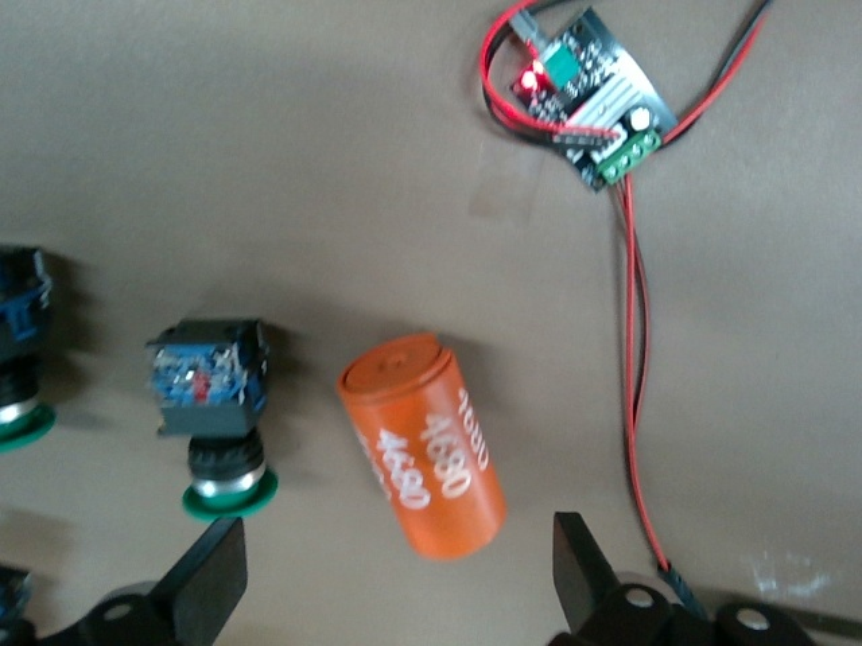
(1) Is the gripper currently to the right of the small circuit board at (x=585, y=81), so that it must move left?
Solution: No
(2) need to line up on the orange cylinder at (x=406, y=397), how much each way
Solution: Right: 0.0 cm, then up: 3.7 cm
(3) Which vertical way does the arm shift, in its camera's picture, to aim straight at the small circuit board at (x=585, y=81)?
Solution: Up
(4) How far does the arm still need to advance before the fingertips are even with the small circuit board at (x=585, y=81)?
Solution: Approx. 2.0 cm
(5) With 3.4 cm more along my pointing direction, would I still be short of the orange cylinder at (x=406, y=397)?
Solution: No
